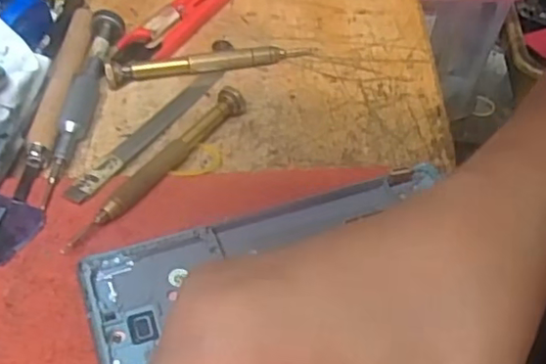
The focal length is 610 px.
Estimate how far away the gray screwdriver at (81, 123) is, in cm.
28.3
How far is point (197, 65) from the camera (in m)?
0.308
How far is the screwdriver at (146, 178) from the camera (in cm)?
26.7
